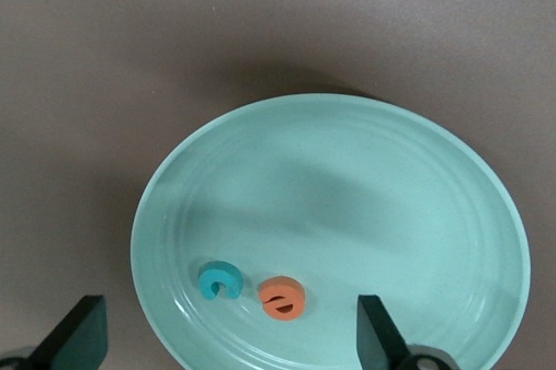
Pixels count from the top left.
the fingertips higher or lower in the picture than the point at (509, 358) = Higher.
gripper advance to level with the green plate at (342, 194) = 60 mm.
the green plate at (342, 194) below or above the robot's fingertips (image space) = Above.
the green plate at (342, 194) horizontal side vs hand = Right.
